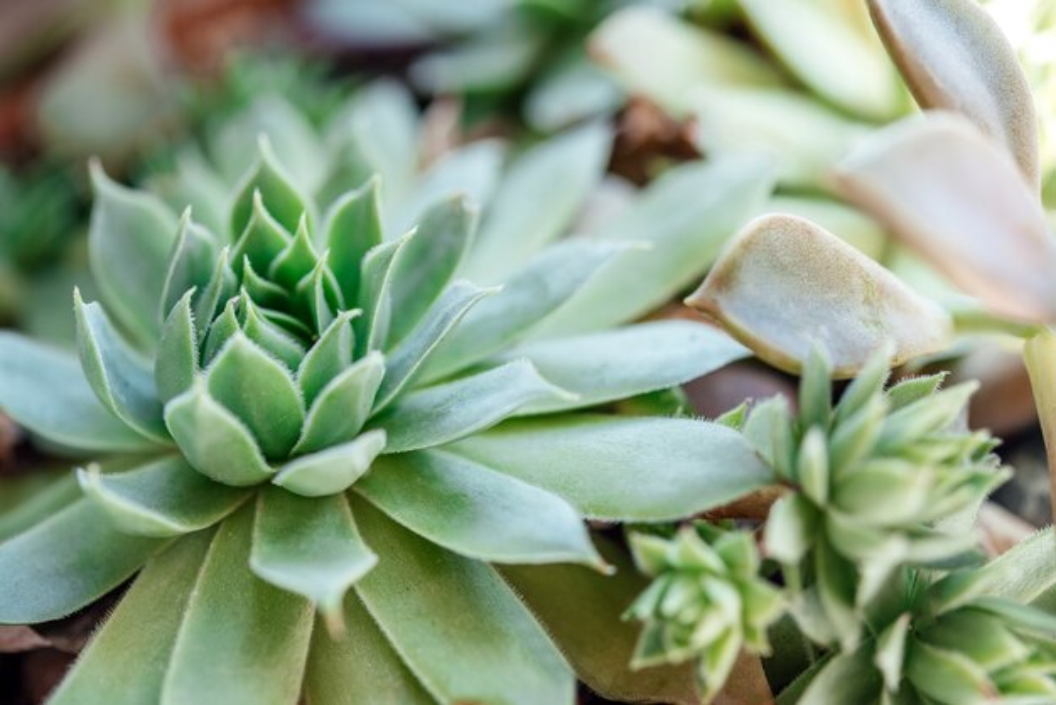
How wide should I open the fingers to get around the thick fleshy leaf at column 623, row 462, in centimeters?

1.1 cm

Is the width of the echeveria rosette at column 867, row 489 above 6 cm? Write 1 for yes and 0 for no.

0

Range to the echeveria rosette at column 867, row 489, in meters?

0.164 m

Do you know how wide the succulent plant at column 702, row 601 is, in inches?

0.6 in

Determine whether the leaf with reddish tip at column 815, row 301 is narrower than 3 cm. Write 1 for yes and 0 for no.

1

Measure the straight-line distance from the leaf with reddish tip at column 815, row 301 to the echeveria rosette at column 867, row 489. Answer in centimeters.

2.7 cm

